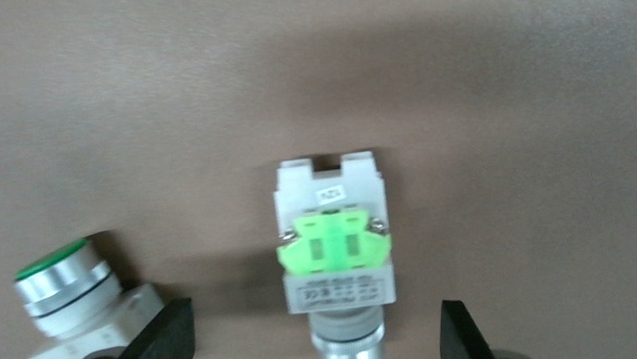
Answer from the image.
Q1. Going sideways from the left border of the picture to the green cap near (52, 259), would the path cross the button near (333, 257)'s horizontal position?
A1. No

Q2. Cropping steadily from the left border, which object starts losing pixels first: the button near (333, 257) or the green cap near (52, 259)?
A2. The green cap

